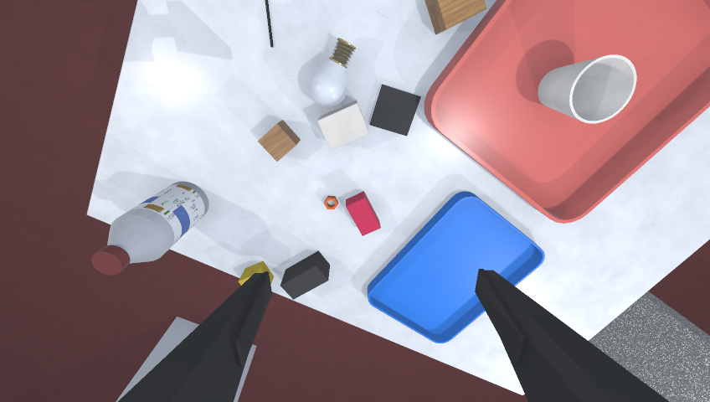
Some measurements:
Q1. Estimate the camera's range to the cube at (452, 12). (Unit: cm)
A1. It's about 32.6 centimeters away.

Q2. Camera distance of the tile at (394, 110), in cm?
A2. Maybe 40.6 centimeters.

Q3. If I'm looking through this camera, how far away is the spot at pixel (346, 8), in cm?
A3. Its depth is about 36.3 centimeters.

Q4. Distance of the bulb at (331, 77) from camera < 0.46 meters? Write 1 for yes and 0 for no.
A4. 1

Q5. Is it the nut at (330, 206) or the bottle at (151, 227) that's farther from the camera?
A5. The nut sits farther back.

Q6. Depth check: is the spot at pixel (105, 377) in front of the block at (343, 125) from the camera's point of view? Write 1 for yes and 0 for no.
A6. 0

